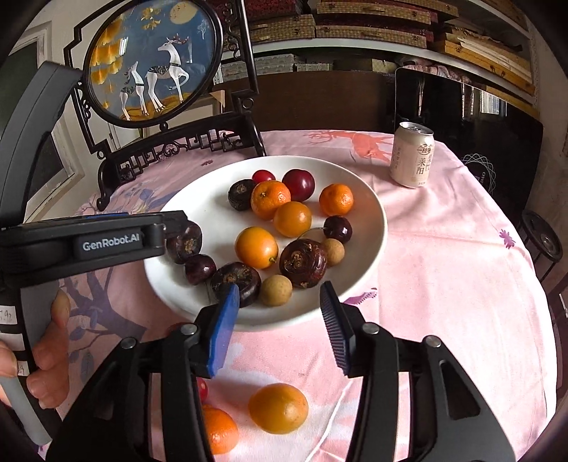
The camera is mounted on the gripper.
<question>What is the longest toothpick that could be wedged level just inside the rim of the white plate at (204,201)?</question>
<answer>9.5 inches</answer>
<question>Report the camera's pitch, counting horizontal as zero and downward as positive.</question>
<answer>43°</answer>
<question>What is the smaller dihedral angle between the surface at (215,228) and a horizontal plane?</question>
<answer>1°</answer>
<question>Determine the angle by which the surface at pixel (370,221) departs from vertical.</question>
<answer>47°</answer>
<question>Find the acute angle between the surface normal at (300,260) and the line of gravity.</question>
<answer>33°</answer>
